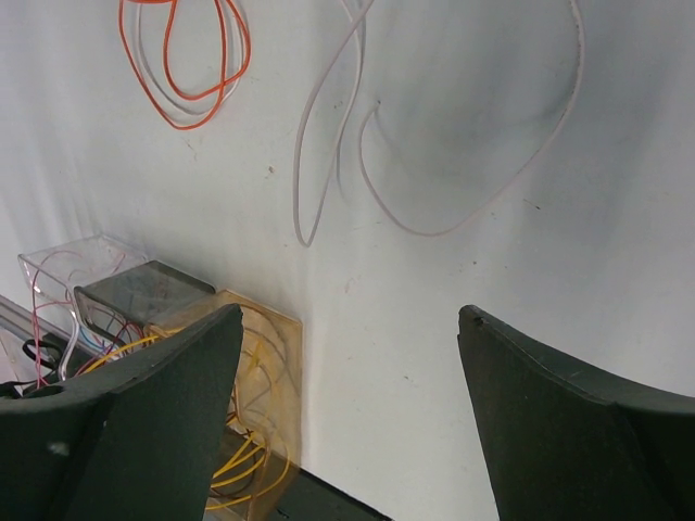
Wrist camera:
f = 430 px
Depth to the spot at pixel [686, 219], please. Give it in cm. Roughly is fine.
Around 15 centimeters
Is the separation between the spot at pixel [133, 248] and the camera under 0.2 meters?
Nope
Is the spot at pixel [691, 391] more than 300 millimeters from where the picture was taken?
Nope
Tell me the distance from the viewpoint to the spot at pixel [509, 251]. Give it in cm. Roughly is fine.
Around 19 centimeters
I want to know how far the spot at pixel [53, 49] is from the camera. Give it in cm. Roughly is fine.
Around 32 centimeters
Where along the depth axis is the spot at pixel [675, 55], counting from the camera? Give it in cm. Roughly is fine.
Around 14 centimeters
